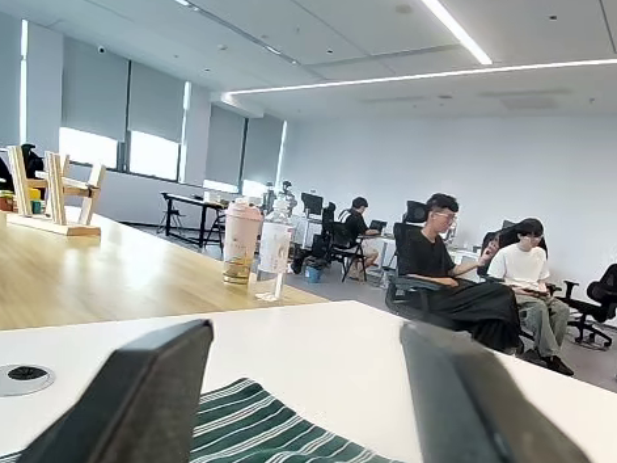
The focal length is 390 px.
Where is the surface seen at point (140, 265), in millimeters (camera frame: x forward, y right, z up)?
(838, -361, -73)

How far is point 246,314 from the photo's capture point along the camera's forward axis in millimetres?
599

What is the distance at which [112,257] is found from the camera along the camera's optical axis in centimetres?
85.9

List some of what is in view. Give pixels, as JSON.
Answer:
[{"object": "round cable port", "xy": [13, 378]}]

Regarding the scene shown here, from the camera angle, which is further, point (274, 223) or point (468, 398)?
point (274, 223)

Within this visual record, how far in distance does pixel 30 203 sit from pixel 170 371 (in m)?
1.269

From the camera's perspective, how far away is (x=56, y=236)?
0.956 meters

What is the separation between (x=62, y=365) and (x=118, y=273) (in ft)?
1.383

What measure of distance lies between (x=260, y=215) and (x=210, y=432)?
1.933 ft

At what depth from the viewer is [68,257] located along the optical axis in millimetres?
790

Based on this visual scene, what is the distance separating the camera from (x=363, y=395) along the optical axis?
406 mm

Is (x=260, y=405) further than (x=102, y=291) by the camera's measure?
No

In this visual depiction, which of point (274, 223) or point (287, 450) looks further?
point (274, 223)

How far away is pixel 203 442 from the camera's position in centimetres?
27.5

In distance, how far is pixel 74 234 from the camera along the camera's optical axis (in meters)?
1.015

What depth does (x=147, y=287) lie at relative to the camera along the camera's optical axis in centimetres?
68.5

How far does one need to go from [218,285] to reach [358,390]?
1.492 feet

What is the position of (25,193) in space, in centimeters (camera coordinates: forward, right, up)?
(109.6, -77.9, 10.3)
